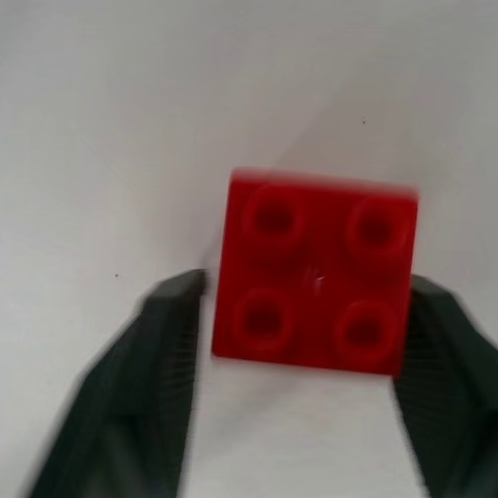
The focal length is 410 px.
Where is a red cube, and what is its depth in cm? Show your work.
Position in the image: (315, 258)
Edges: (221, 261), (409, 281)
Size in the image = √((409 − 221)² + (281 − 261)²) = 189 px
Physical size ≈ 3.5 cm
Distance = focal length × physical size / size in the image = 410 × 3.5 / 189 = 7.6 cm
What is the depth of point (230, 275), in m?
0.076
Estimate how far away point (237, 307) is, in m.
0.074
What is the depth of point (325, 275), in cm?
7.4
